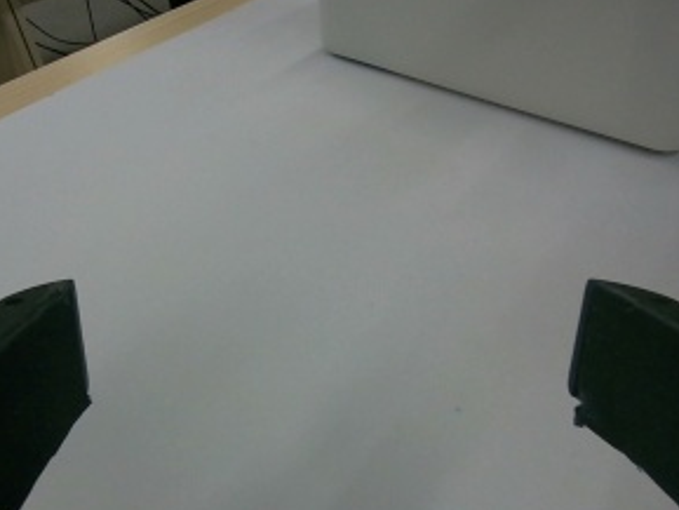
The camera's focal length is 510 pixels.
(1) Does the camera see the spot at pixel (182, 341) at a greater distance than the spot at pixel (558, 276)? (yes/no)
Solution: No.
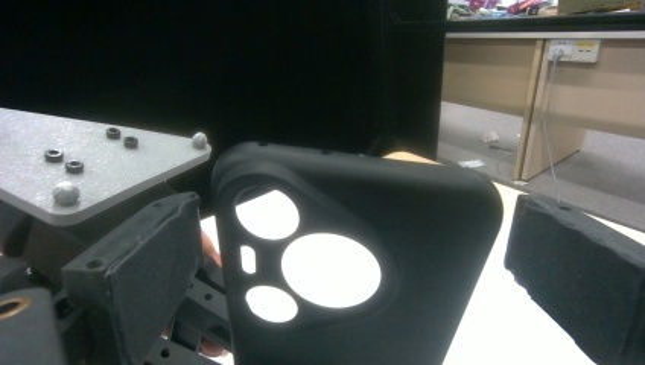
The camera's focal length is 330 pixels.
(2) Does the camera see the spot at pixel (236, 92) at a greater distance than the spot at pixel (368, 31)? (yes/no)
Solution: No.
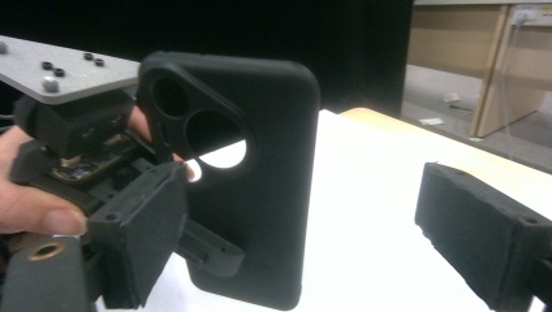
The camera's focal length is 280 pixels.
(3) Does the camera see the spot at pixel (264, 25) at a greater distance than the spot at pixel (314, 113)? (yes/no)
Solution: Yes.
